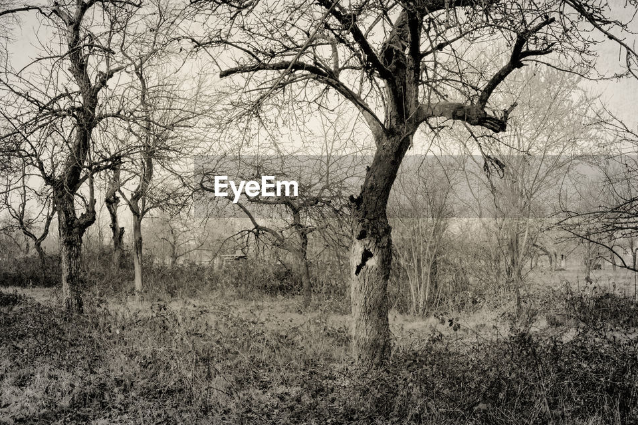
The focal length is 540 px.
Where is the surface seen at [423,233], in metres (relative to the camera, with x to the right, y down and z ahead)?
(2.95, 0.59, 15.24)

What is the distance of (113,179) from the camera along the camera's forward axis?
11.4 metres

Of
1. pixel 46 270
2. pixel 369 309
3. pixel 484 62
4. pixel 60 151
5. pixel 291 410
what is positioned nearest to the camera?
pixel 291 410

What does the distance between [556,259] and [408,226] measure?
1024 centimetres

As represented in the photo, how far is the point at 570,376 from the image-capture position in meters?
5.43

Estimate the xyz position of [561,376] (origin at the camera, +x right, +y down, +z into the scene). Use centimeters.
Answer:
(252, 170, 566)

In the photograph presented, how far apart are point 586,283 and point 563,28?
1431 cm

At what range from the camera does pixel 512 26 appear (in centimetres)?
424

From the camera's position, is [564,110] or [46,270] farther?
[46,270]

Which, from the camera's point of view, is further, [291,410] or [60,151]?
[60,151]

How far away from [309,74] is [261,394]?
13.5 feet

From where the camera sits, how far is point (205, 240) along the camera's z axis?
897 inches

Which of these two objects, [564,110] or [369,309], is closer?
[369,309]

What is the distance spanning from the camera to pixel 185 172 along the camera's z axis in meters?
11.9

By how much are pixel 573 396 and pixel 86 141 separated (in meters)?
8.74

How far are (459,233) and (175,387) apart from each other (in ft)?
38.1

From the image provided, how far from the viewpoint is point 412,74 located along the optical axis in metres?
7.14

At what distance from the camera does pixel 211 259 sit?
638 inches

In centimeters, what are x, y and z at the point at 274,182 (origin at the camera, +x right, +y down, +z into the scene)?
(-118, -82, 1435)

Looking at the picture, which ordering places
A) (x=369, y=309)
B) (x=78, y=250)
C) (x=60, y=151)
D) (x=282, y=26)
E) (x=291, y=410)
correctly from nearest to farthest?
(x=282, y=26), (x=291, y=410), (x=369, y=309), (x=60, y=151), (x=78, y=250)

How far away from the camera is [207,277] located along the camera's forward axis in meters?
18.7

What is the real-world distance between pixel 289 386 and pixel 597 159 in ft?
40.8

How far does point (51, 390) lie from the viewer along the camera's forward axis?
22.5ft
